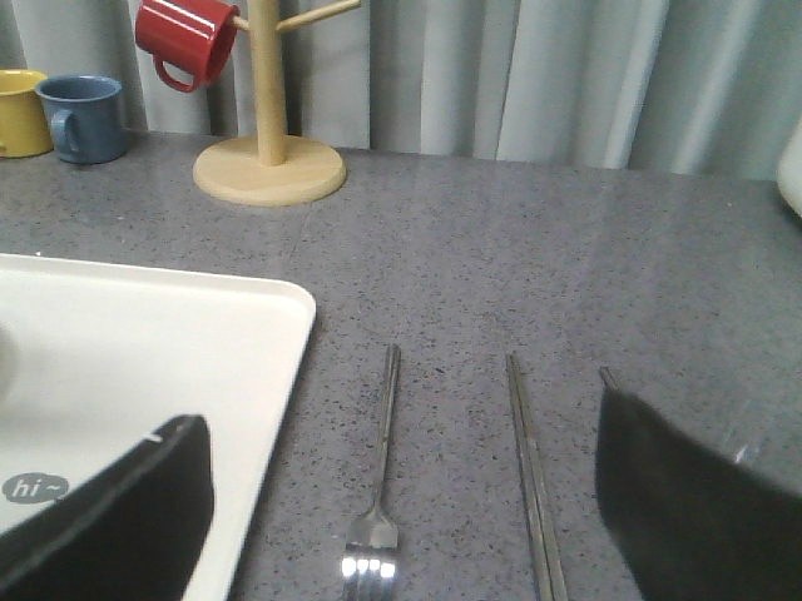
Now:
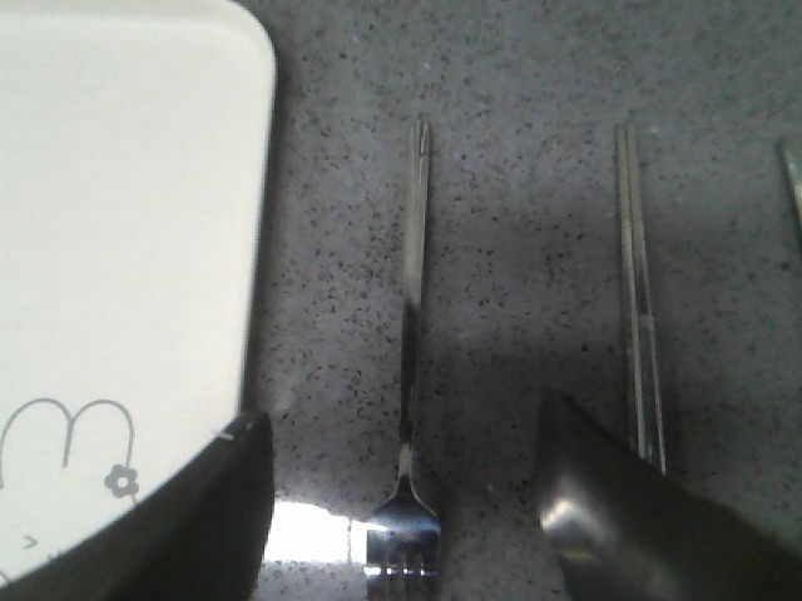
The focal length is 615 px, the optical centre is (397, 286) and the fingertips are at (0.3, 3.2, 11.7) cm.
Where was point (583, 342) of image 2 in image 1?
[493, 455]
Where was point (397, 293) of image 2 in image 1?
[376, 423]
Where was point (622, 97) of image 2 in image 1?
[509, 345]
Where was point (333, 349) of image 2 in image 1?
[331, 449]
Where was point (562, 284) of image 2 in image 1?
[479, 425]
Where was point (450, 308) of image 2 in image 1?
[408, 432]
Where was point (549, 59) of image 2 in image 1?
[467, 327]
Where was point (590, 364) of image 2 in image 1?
[499, 467]
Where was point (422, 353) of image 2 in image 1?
[389, 455]
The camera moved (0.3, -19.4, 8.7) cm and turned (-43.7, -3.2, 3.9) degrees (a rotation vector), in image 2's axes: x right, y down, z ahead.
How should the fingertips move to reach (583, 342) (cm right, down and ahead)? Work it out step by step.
In image 1: (493, 455)
Lens distortion: small
Without the rotation = (493, 455) rotated by (43.7, 3.2, -3.9) degrees = (536, -56)
Parallax in y = -56 - 342 = -398 px
Pixels from centre = -56 - 286 = -342 px
Depth = (focal length * move down - pixels from centre * move ahead) / parallax = (615 * (-19.4) - (-342) * 8.7) / (-398) = (-11931 - (-2975.4)) / (-398) = -8955.6 / (-398) = 22.5 cm
Right of the camera = (x - centre x) * depth / focal length = (583 - 397) * 22.5 / 615 = 6.8 cm
Down from the camera = (y - centre y) * depth / focal length = (342 - 286) * 22.5 / 615 = 2.0 cm
Offset = (right, down, depth) - fingertips = (6.8, 2.0, 22.5) - (0.3, 3.2, 11.7) = (6.5, -1.2, 10.8) cm
If I closed now, would that point be between the fingertips? no
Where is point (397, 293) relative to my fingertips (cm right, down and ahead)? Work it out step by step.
In image 1: (376, 423)
Lens distortion: small
Without the rotation = (376, 423) rotated by (43.7, 3.2, -3.9) degrees = (404, -85)
Parallax in y = -85 - 293 = -378 px
Pixels from centre = -85 - 286 = -371 px
Depth = (focal length * move down - pixels from centre * move ahead) / parallax = (615 * (-19.4) - (-371) * 8.7) / (-378) = (-11931 - (-3227.7)) / (-378) = -8703.3 / (-378) = 23.0 cm
Right of the camera = (x - centre x) * depth / focal length = (397 - 397) * 23.0 / 615 = 0.0 cm
Down from the camera = (y - centre y) * depth / focal length = (293 - 286) * 23.0 / 615 = 0.3 cm
Offset = (right, down, depth) - fingertips = (0.0, 0.3, 23.0) - (0.3, 3.2, 11.7) = (-0.3, -2.9, 11.3) cm
If I closed now, would that point be between the fingertips? no
